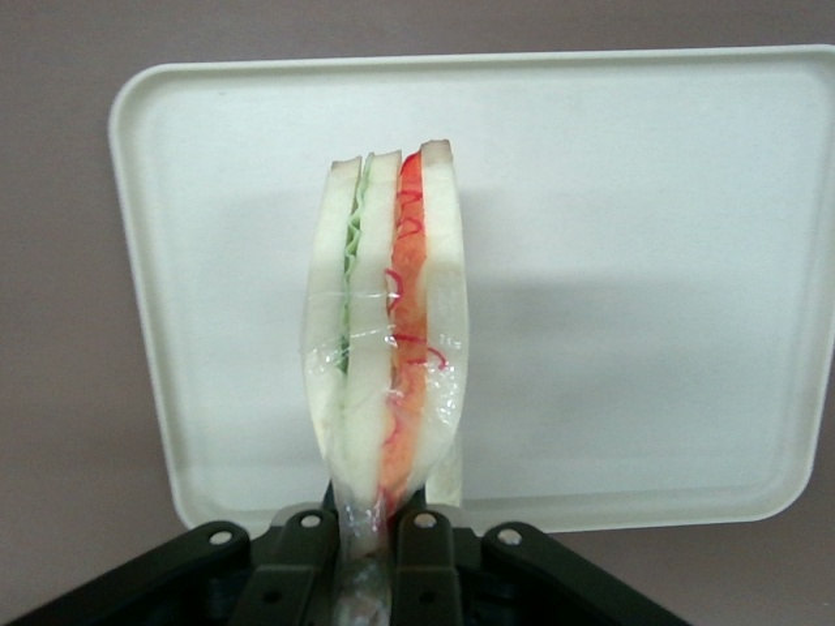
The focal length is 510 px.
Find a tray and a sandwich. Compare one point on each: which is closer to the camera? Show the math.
Tray: pixel (654, 262), depth ≈ 27.8 cm
Sandwich: pixel (388, 352), depth ≈ 14.7 cm
Depths: 14.7 < 27.8
Closer to the camera: sandwich
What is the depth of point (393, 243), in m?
0.166
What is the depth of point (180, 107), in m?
0.251
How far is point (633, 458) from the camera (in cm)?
30.7
